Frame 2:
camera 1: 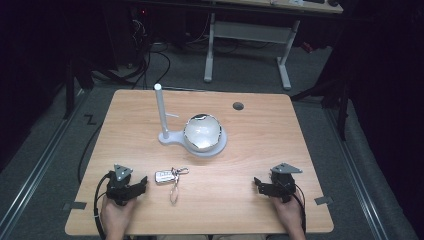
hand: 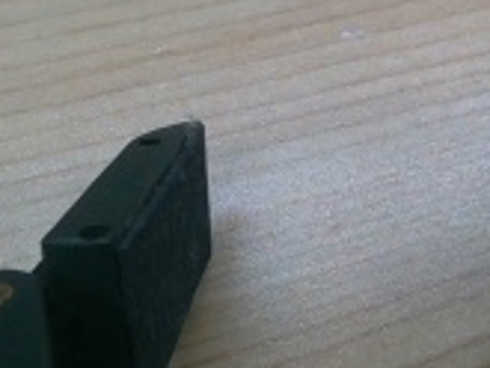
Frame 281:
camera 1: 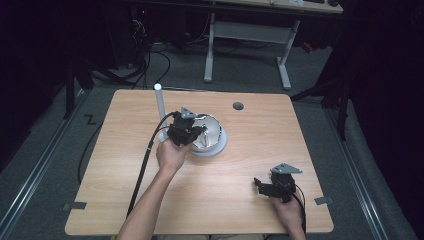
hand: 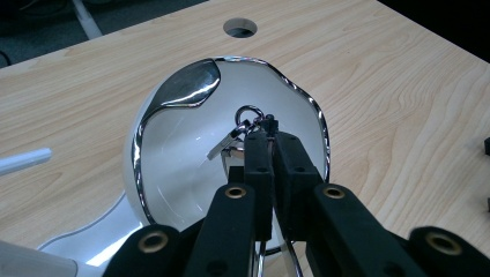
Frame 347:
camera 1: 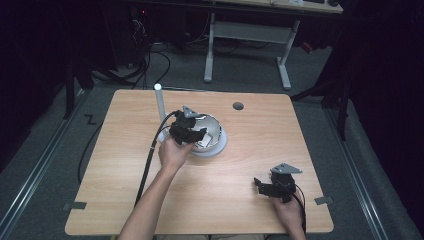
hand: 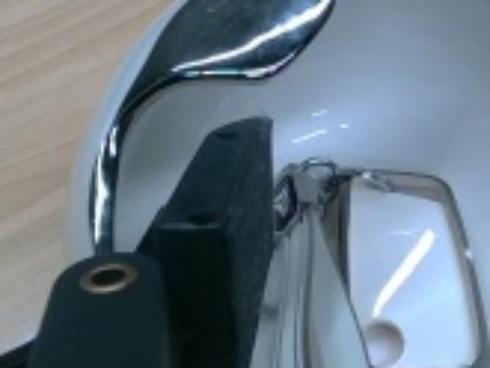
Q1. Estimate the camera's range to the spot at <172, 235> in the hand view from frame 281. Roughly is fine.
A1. The distance between the lens and the spot at <172, 235> in the hand view from frame 281 is 6 centimeters.

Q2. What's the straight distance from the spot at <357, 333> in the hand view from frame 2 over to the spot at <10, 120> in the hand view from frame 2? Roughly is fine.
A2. A straight line from the spot at <357, 333> in the hand view from frame 2 to the spot at <10, 120> in the hand view from frame 2 would be 10 centimeters long.

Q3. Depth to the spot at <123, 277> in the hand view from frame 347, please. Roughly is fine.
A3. The spot at <123, 277> in the hand view from frame 347 appears at a camera distance of 7 centimeters.

